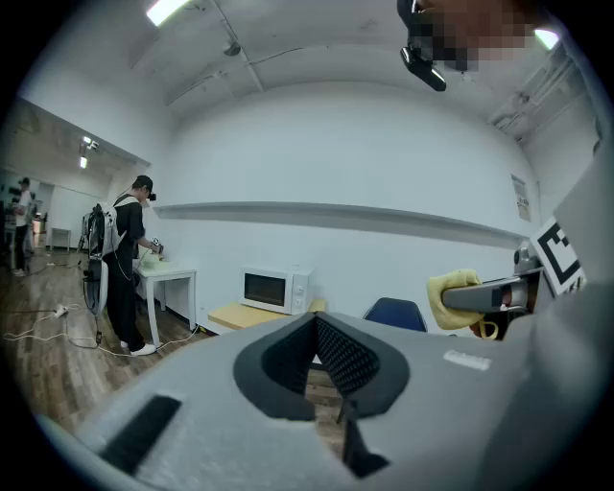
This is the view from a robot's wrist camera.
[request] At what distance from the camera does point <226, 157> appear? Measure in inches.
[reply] 53.1 in
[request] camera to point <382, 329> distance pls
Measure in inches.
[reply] 3.1 in
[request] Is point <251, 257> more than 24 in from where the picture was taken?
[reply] yep
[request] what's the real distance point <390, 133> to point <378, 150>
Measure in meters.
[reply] 0.257 m
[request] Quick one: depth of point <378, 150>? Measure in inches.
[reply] 41.8 in
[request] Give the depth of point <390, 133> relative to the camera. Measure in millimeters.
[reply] 1045 mm
